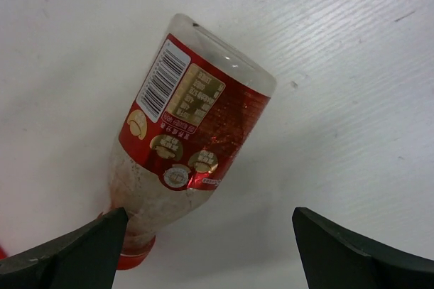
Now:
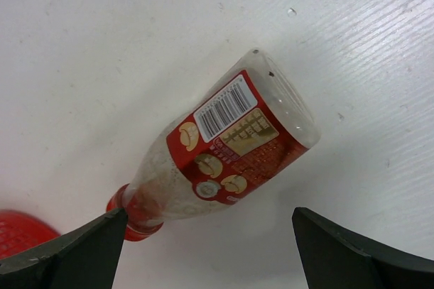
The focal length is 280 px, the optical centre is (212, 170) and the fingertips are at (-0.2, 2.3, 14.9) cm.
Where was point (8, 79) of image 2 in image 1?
out of view
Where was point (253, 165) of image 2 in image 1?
[214, 133]
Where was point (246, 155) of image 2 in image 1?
[202, 123]
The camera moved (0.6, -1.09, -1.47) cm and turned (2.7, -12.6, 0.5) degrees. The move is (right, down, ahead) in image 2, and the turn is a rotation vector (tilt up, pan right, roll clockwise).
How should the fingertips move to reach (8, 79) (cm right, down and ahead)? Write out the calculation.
Match in image 1: out of view, so can't triangulate
Estimated depth ≈ 23.8 cm
Right of the camera ≈ -17.6 cm
Down from the camera ≈ -7.9 cm
From the fingertips = (right, down, depth) − fingertips = (-17.6, -7.9, 23.8) − (-0.2, 2.3, 14.9) = (-17.4, -10.2, 8.9) cm
Would closing now pinch that exact spot? no
